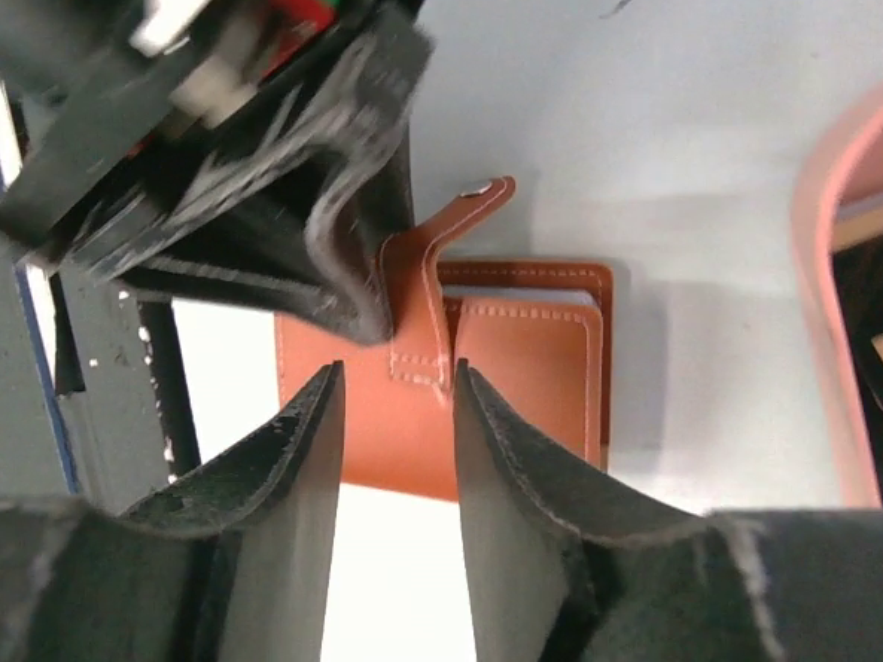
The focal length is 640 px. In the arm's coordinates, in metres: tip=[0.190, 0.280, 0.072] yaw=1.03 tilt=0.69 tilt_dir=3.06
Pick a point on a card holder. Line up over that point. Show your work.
Card holder: at (527, 333)
Going straight down, the gripper lands at: (439, 333)
Offset right in the image ≈ 0.023 m
Offset up in the image ≈ 0.002 m
Image right, in the arm's axes = (cos(yaw), sin(yaw)) = (cos(1.03), sin(1.03)) = (0.515, 0.857)
Image up, in the arm's axes = (-sin(yaw), cos(yaw)) = (-0.857, 0.515)
Move = offset right · image right + offset up · image up = 0.023 · (0.515, 0.857) + 0.002 · (-0.857, 0.515) = (0.010, 0.021) m
Target = tip + move = (0.190, 0.280) + (0.010, 0.021) = (0.200, 0.301) m
Length of the move = √(0.010² + 0.021²) = 0.023 m
Lined up to begin with (within 0.02 m)? 0.023 ≥ 0.02, so no
